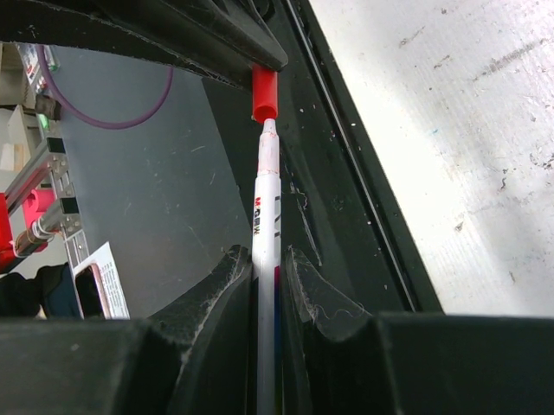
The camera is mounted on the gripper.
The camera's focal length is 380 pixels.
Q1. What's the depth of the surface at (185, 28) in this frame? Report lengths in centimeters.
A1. 15.8 centimeters

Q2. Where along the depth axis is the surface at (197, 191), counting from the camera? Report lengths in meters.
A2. 0.475 meters

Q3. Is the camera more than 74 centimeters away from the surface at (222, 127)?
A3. No

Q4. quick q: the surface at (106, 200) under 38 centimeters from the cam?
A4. No

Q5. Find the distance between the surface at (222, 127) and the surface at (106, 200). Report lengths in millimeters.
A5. 285 millimeters

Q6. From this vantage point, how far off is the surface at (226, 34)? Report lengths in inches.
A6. 6.1 inches

